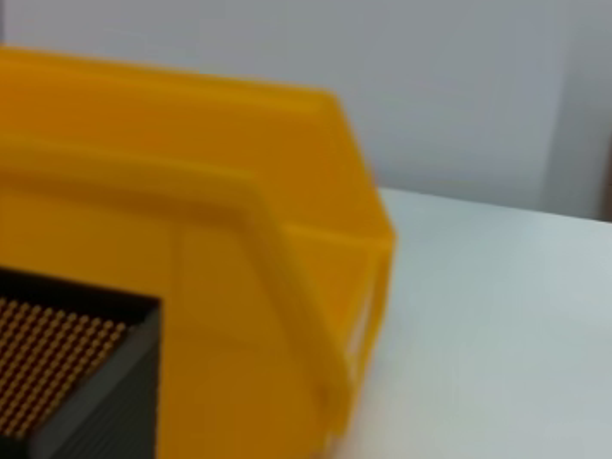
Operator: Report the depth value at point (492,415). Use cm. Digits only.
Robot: 43.8
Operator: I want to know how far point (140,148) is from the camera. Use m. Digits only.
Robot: 0.450
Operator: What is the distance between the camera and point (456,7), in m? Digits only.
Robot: 0.715
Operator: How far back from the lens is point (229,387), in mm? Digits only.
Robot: 344
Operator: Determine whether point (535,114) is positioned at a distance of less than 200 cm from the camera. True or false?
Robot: true
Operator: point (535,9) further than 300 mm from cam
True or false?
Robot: true
